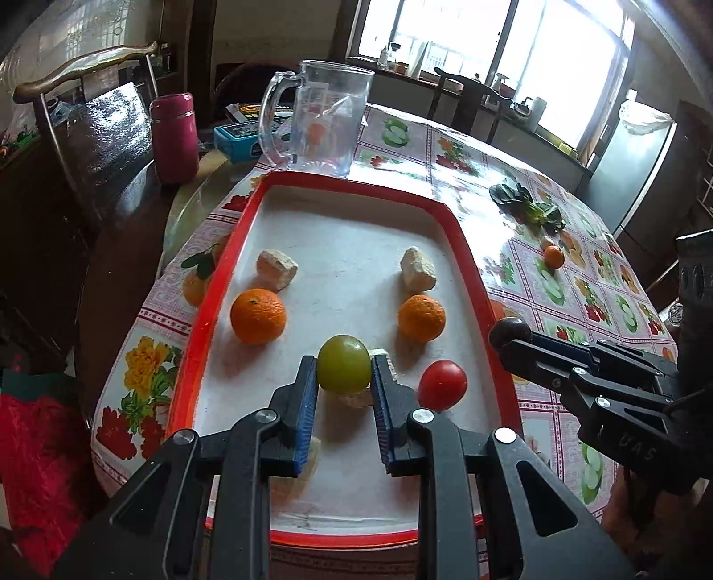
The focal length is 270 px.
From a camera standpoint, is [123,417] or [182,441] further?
[123,417]

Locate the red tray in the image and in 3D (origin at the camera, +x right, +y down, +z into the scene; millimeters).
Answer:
[191, 356], at (-83, 35, 132)

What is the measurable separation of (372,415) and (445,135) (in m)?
0.513

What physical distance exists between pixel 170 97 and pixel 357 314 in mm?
371

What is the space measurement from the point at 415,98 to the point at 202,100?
4.170 feet

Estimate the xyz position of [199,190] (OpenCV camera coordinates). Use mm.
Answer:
(-171, -122, 281)

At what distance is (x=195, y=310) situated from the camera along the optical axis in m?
0.182

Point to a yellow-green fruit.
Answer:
(343,364)

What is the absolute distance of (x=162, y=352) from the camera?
157 millimetres

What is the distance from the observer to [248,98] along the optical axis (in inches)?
51.58

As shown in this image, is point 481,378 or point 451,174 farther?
point 451,174

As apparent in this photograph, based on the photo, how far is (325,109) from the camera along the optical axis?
0.784ft

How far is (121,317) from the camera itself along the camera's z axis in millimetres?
188

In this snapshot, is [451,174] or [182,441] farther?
[451,174]

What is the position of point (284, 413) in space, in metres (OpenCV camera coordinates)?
(-0.019, 0.039, 0.082)

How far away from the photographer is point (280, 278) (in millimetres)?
194

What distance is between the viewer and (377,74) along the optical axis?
116.7 cm

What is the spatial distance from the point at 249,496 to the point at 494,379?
186 mm

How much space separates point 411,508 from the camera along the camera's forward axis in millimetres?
122
